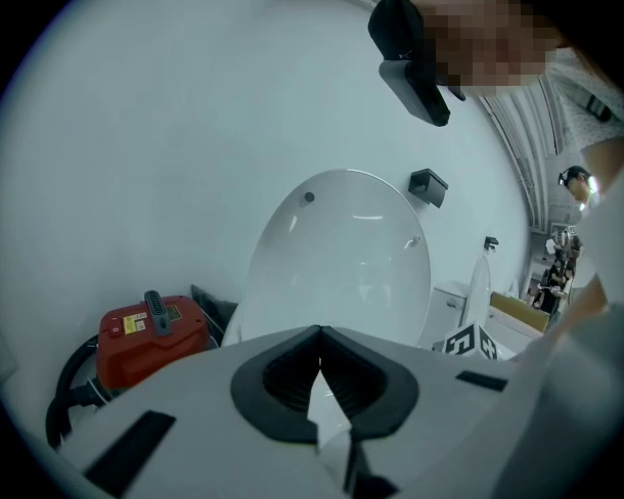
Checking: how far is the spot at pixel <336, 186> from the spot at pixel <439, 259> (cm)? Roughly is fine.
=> I get 89 cm.
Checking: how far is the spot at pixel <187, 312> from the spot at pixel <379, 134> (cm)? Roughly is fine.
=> I get 93 cm.
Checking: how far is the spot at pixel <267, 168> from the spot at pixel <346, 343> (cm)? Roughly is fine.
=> I get 58 cm.
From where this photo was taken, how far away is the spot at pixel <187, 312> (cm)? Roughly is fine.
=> It's about 30 cm away.
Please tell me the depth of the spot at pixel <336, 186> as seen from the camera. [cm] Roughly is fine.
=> Roughly 24 cm.
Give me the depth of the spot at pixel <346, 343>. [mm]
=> The camera is 76 mm from the spot at pixel <346, 343>.
